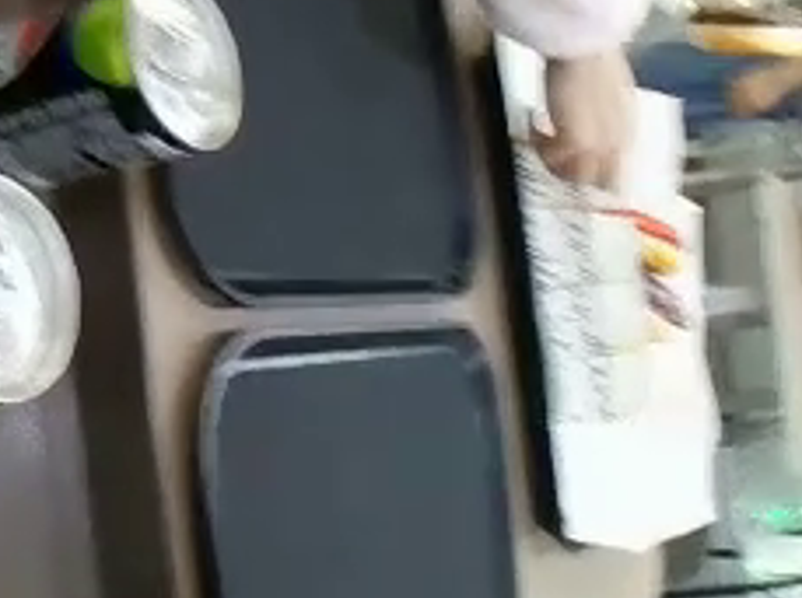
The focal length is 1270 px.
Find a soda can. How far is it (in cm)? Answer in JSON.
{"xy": [131, 82], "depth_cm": 33.2}
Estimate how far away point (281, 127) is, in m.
0.603
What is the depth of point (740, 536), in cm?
239.5
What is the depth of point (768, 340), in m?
2.185
